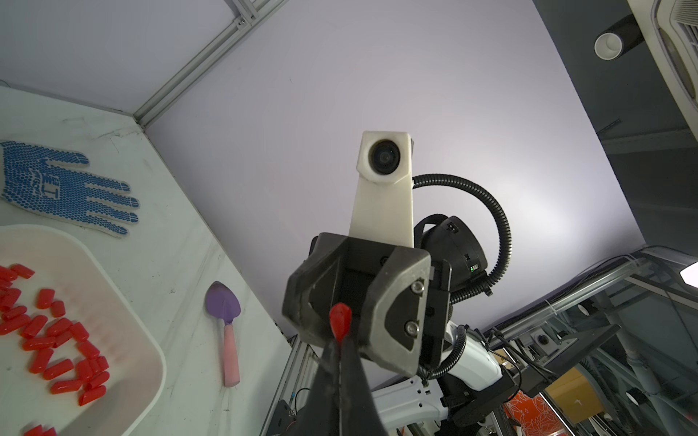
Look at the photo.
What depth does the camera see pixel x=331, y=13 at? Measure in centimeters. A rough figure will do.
60 centimeters.
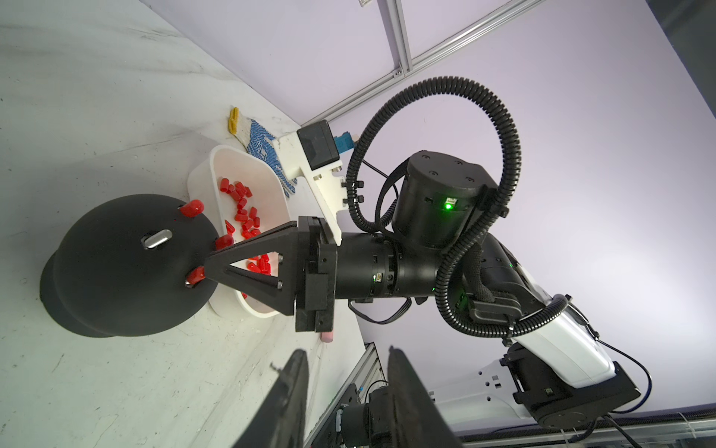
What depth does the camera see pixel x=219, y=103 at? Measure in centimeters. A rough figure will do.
51 centimeters.
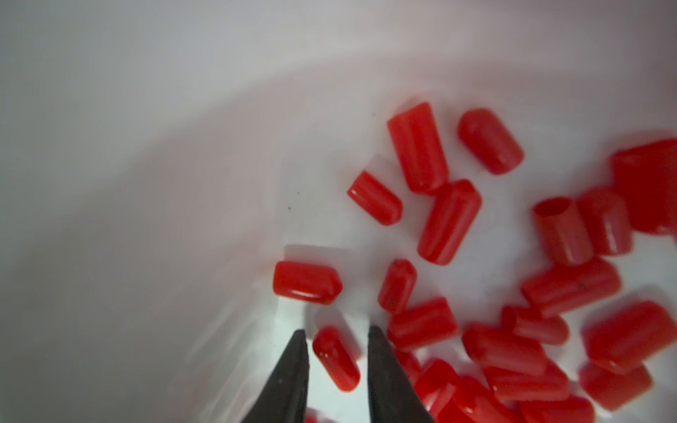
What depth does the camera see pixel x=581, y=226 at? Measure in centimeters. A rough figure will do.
7 centimeters.
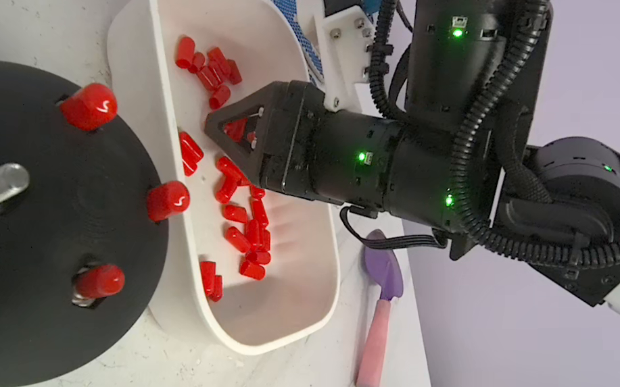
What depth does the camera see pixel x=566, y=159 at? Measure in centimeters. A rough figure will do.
26 centimeters.
